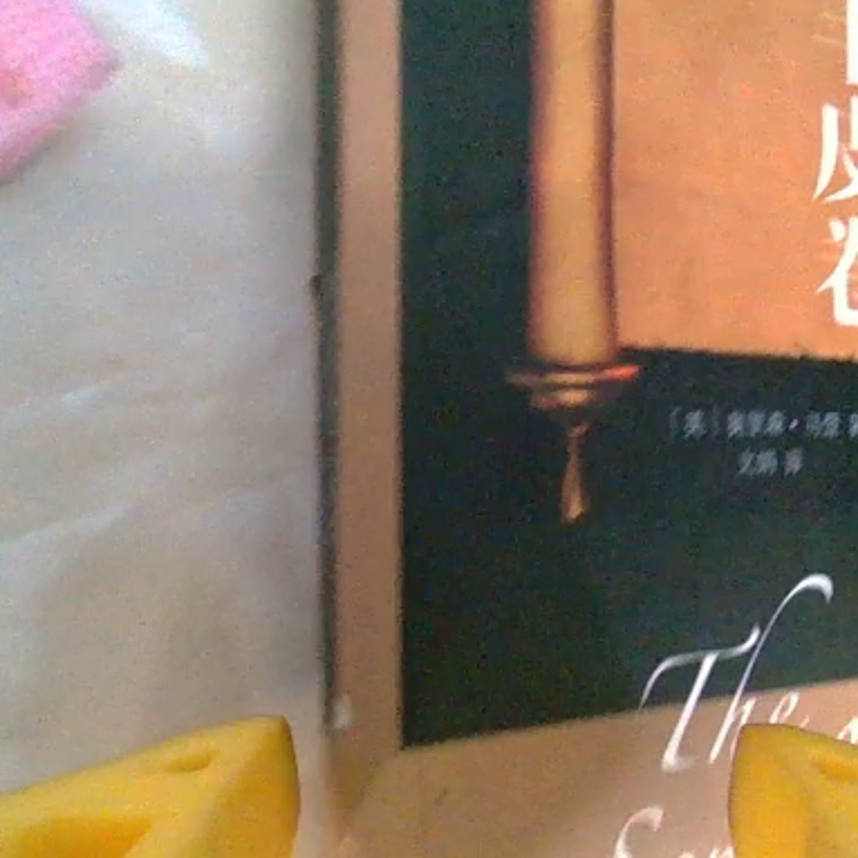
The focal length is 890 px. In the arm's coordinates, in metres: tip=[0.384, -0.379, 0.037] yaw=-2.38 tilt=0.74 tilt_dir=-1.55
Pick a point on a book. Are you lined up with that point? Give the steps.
Book: pixel (771, 348)
Where the gripper would land if lowered straight down: (514, 765)
Gap right in the image ≈ 0.034 m
Gap up in the image ≈ 0.047 m
Image right, in the arm's axes = (cos(yaw), sin(yaw)) = (cos(-2.38), sin(-2.38)) = (-0.724, -0.690)
Image up, in the arm's axes = (-sin(yaw), cos(yaw)) = (0.690, -0.724)
Move = gap right × image right + gap up × image up = 0.034 × (-0.724, -0.690) + 0.047 × (0.690, -0.724) = (0.008, -0.057) m
New position = tip + move = (0.384, -0.379) + (0.008, -0.057) = (0.392, -0.436) m
Distance to move = √(0.008² + (-0.057)²) = 0.058 m
Lined up (within 0.02 m)? 0.058 ≥ 0.02, so no
